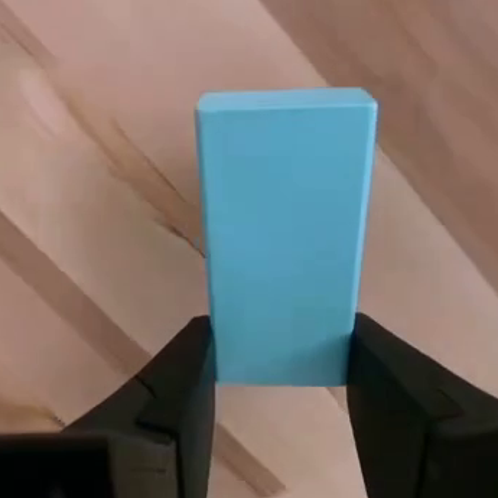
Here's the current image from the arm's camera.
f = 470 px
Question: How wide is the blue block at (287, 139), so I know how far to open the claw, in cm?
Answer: 2.8 centimetres.

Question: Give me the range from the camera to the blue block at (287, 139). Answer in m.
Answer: 0.077 metres.

